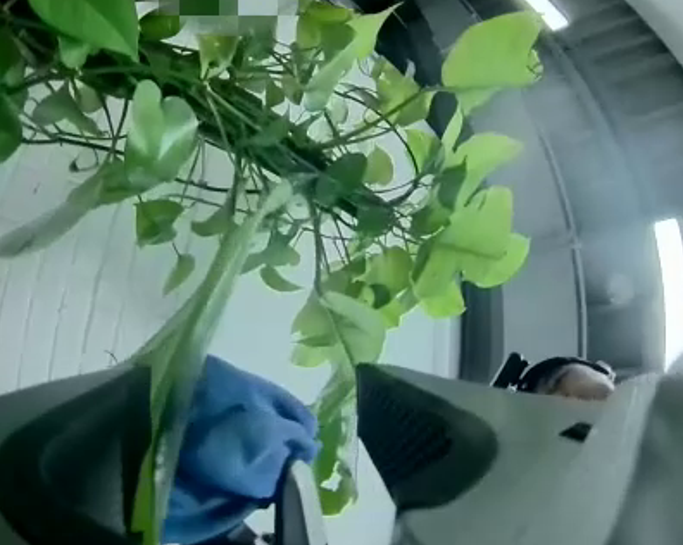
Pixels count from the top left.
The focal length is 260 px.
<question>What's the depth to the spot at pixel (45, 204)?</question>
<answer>roughly 313 mm</answer>
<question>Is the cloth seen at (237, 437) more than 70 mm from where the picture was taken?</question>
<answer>yes</answer>
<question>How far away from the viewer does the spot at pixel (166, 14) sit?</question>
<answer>roughly 185 mm</answer>
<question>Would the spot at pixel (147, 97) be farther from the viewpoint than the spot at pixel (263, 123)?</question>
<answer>no</answer>
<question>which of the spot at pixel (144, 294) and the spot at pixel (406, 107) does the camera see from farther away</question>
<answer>the spot at pixel (144, 294)</answer>
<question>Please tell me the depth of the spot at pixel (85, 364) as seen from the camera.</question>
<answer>roughly 380 mm</answer>
